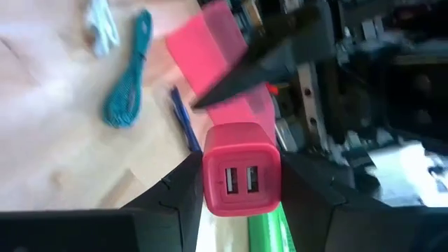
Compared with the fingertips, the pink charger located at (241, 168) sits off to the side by 0.003 metres left.
